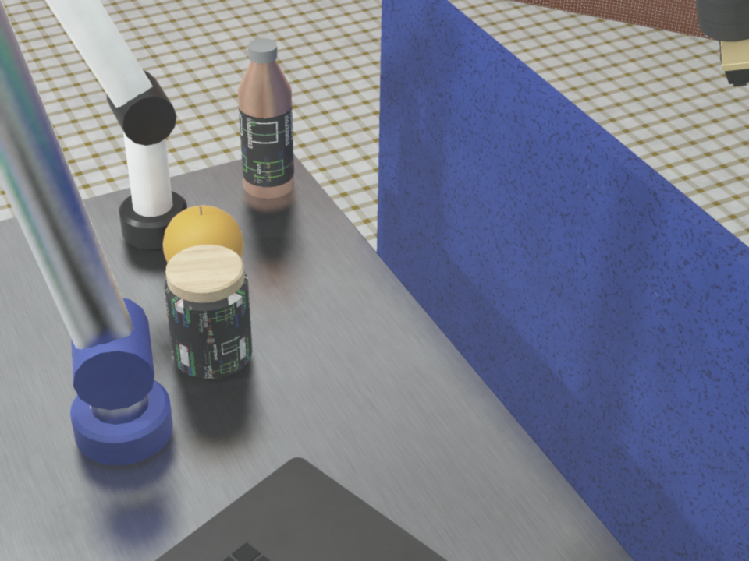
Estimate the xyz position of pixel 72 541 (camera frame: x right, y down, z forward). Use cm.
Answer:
(-24.1, 20.9, 100.3)

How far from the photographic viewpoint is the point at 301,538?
3.259ft

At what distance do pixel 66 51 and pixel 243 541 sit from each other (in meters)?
2.531

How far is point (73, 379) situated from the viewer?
100.5cm

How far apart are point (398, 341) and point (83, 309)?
0.336 metres

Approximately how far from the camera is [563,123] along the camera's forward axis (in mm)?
1148

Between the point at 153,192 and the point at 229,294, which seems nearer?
the point at 229,294

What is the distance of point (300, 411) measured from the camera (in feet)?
3.679

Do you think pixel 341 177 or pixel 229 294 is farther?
pixel 341 177

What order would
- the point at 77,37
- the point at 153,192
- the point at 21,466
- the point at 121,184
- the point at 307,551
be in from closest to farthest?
the point at 307,551, the point at 21,466, the point at 77,37, the point at 153,192, the point at 121,184

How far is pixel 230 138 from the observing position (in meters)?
2.966

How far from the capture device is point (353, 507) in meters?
1.019

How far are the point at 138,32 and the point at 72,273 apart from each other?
254.5cm

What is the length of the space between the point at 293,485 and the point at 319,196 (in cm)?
43.5

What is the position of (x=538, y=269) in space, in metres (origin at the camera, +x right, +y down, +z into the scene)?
(0.166, -0.011, 1.266)

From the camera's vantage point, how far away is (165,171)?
4.164ft

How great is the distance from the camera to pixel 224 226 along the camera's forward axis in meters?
1.226

